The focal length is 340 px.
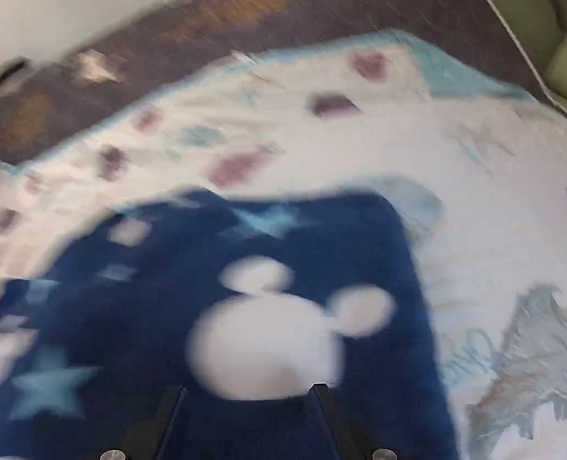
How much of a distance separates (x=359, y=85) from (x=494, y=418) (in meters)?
0.721

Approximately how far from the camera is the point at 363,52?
753 millimetres

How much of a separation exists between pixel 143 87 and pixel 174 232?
88.7cm

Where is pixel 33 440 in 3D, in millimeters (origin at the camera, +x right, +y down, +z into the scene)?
(-141, 111, 126)

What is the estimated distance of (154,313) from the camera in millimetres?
192

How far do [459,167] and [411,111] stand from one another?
7.28 inches

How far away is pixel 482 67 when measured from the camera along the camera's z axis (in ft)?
2.255

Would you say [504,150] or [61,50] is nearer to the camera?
[504,150]

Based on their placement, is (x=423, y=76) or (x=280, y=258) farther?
(x=423, y=76)

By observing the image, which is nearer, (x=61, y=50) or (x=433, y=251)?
(x=433, y=251)

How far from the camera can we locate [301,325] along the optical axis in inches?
6.42

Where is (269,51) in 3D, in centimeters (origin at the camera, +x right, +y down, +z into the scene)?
(-2.5, -48.9, 83.4)

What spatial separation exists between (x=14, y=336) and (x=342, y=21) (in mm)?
977

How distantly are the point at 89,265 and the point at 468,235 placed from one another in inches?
13.00

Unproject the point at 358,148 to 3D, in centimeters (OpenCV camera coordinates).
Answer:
(9.0, -10.0, 39.9)

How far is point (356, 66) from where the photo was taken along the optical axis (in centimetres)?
74.2

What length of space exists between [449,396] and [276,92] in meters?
0.723

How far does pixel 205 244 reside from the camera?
0.243 m

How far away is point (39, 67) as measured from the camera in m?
1.033

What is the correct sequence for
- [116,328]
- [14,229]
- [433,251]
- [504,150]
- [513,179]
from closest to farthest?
[116,328] < [433,251] < [513,179] < [504,150] < [14,229]

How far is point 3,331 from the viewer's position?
0.238 metres

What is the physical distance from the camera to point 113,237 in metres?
0.302

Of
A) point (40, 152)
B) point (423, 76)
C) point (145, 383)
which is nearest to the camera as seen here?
point (145, 383)
